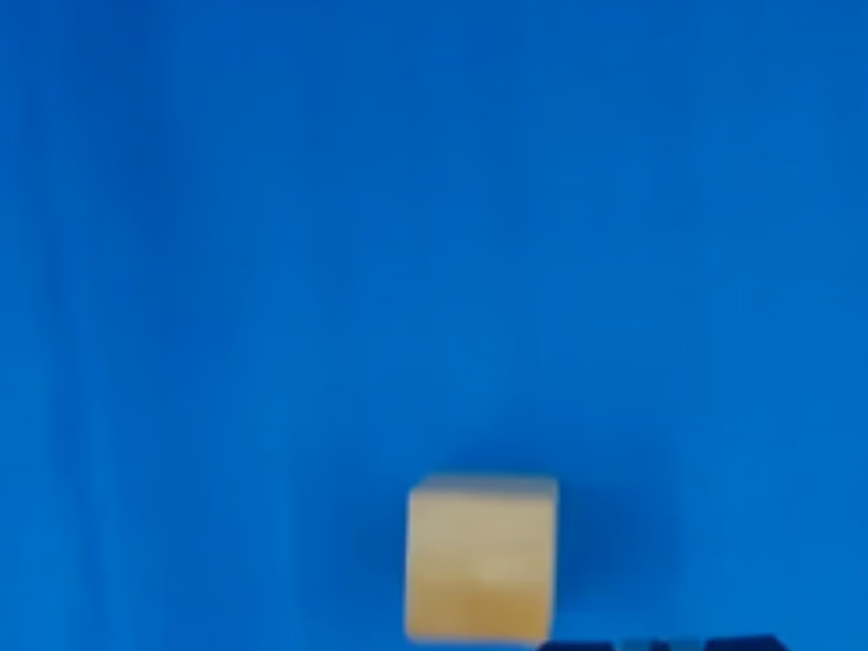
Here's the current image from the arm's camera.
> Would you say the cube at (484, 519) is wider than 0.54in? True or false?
true
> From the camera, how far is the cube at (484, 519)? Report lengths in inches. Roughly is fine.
13in
